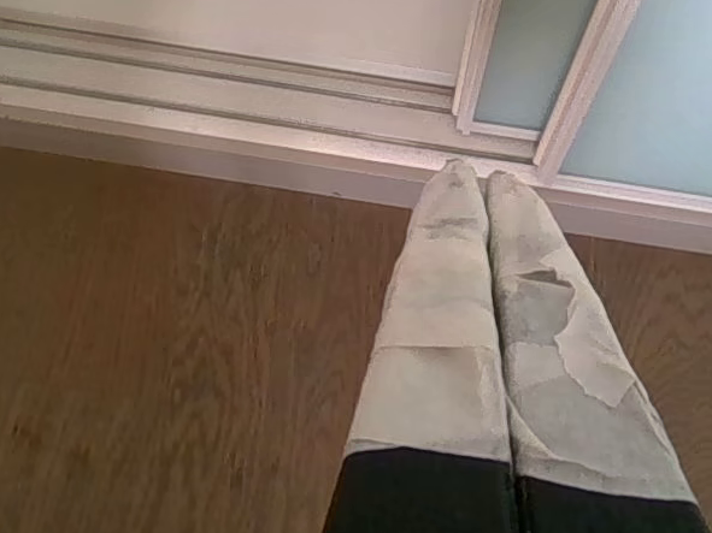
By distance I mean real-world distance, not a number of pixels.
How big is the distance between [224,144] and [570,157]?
315mm

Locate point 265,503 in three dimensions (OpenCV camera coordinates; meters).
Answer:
(-0.077, 0.201, 0.675)

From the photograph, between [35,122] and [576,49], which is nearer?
[576,49]

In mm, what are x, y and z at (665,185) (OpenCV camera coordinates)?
(275, -72, 671)

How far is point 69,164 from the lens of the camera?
0.782 meters

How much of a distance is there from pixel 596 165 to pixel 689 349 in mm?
219

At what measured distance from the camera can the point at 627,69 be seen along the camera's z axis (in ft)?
1.723

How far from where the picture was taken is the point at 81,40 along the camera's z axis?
29.37 inches

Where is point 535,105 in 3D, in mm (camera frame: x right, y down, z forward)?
(153, -139, 651)

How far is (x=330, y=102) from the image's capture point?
28.67 inches

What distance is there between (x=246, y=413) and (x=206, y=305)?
0.109 metres

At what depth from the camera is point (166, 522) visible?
668 millimetres

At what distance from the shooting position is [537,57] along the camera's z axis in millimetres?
585

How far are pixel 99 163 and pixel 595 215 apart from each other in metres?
0.490

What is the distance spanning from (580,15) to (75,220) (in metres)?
0.504

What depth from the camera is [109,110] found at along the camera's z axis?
722 millimetres

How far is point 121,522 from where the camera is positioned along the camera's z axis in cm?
66.8

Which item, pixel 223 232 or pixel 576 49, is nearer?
pixel 576 49

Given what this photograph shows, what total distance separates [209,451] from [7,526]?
170 millimetres

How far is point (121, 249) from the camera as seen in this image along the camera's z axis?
0.752m
